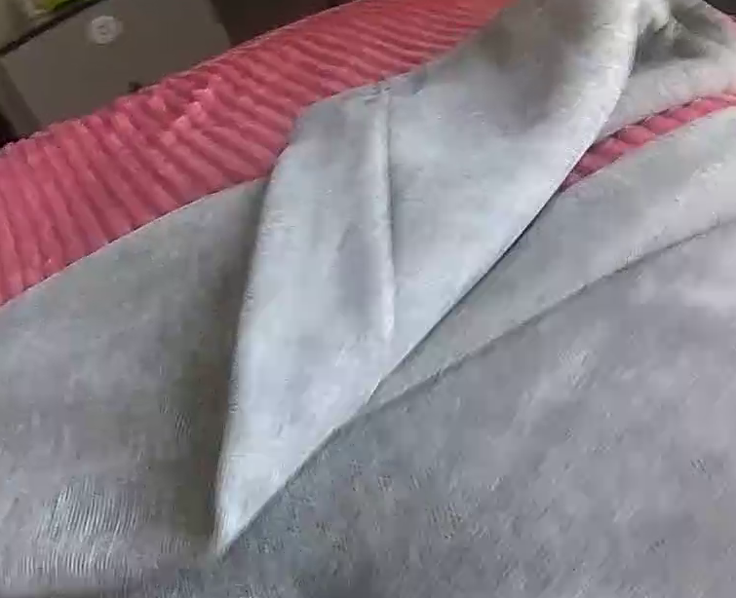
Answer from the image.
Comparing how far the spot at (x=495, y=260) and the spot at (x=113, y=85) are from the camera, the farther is the spot at (x=113, y=85).
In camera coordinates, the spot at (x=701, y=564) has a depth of 12.8 cm.
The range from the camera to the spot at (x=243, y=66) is 48.6 cm.
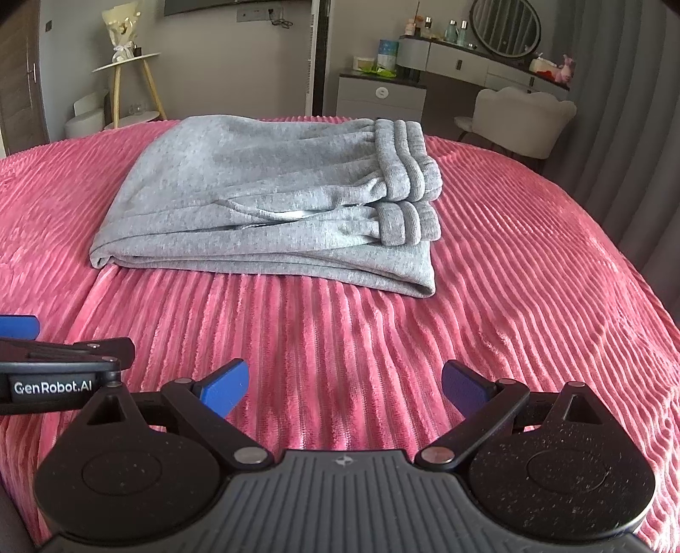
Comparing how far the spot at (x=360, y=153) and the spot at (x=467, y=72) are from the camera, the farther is the spot at (x=467, y=72).
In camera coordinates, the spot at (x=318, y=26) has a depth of 113.4 cm.
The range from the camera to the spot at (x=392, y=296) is 26.3 cm.
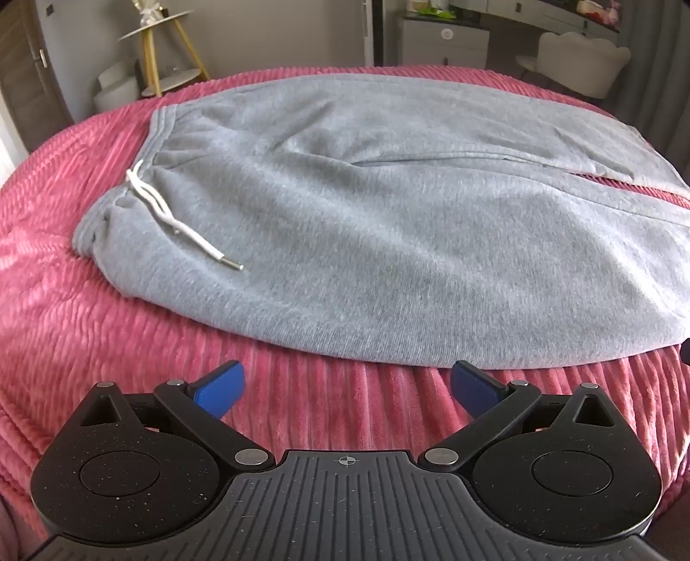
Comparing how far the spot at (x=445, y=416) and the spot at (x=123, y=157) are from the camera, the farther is the spot at (x=123, y=157).
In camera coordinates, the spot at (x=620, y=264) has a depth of 24.0 cm.
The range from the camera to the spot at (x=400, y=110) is 38.4 cm.
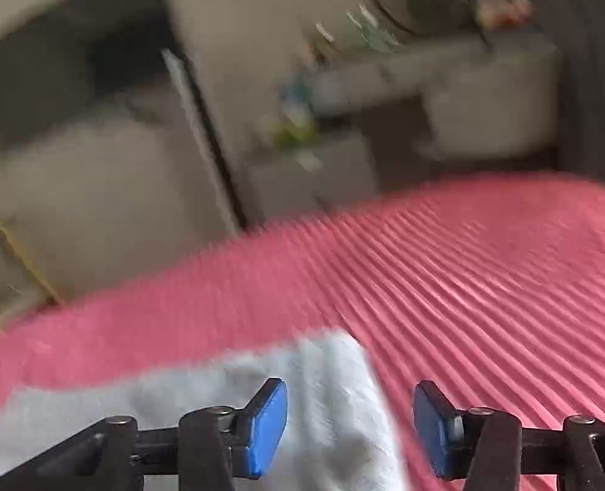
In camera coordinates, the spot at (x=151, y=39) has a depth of 171.7 cm.
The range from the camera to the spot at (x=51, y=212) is 195.2 cm.
